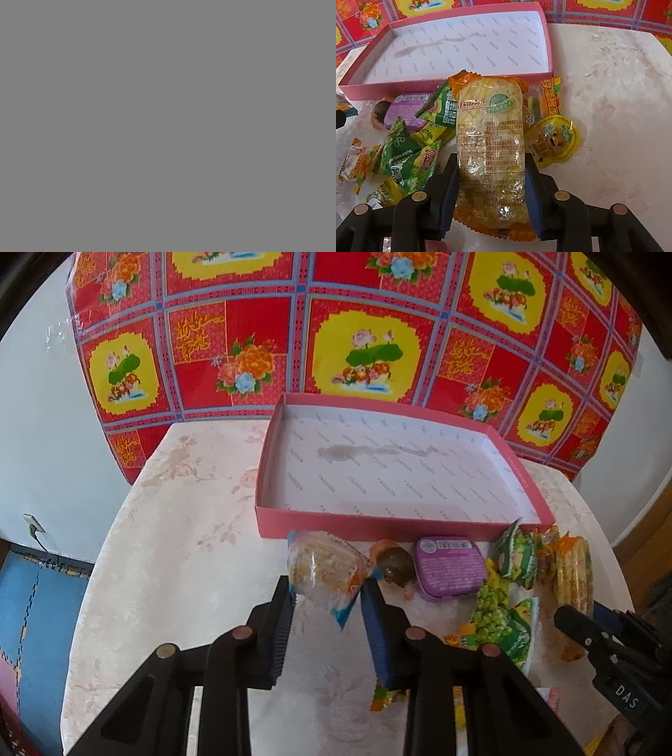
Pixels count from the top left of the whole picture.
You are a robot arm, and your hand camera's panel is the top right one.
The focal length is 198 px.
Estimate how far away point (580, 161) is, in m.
0.145
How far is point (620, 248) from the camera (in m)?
0.044
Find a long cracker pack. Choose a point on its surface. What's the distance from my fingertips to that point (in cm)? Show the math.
Where the fingertips would meet: at (493, 161), depth ≈ 12.9 cm
Long cracker pack: at (490, 149), depth ≈ 10.5 cm
Ahead = object depth - fingertip depth = 10.5 - 12.9 = -2.4 cm
Right of the fingertips ≈ -0.2 cm
Down from the fingertips ≈ -1.4 cm
Total distance = sqrt(ahead^2 + right^2 + down^2) = sqrt((-2.4)^2 + (-0.2)^2 + (-1.4)^2) = 2.8 cm
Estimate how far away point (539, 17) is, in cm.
26.8
